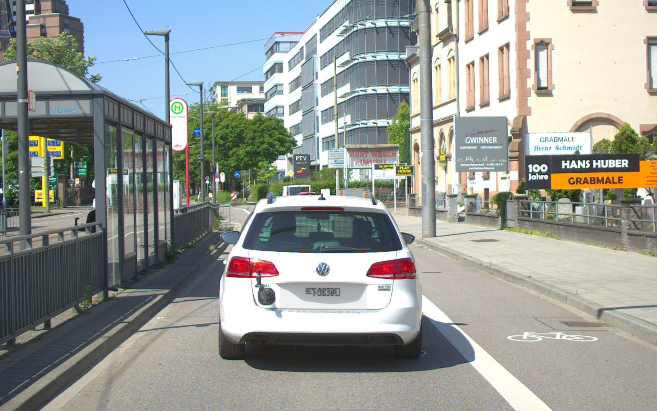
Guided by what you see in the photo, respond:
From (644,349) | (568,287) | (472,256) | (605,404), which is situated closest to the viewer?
(605,404)

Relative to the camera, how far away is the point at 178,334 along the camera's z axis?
12128 millimetres

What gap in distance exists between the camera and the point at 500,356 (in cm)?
1068

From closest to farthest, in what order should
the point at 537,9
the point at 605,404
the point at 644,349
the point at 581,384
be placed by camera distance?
the point at 605,404 < the point at 581,384 < the point at 644,349 < the point at 537,9

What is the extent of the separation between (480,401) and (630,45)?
1641 inches

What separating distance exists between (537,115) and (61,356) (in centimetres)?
3948

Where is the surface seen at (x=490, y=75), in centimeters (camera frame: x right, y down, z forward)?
(767, -583, 5465)

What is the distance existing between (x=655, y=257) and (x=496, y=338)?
10568 millimetres

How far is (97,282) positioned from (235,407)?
607 centimetres

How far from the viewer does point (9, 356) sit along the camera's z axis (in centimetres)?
988

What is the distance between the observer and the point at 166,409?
804cm

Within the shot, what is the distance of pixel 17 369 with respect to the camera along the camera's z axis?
9199mm

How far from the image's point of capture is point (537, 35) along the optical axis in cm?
4756

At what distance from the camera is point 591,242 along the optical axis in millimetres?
26746

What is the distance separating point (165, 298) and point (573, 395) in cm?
740

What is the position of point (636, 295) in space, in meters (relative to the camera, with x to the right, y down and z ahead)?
(4.05, 1.22, 15.30)

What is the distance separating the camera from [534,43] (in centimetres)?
4701

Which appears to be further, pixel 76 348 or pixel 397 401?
pixel 76 348

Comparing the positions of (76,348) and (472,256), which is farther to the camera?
(472,256)

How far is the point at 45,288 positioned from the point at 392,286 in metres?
3.88

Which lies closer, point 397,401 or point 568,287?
point 397,401

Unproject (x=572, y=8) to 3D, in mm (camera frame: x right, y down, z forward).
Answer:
(9889, -7679, 47057)

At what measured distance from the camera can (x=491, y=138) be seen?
47.7 meters
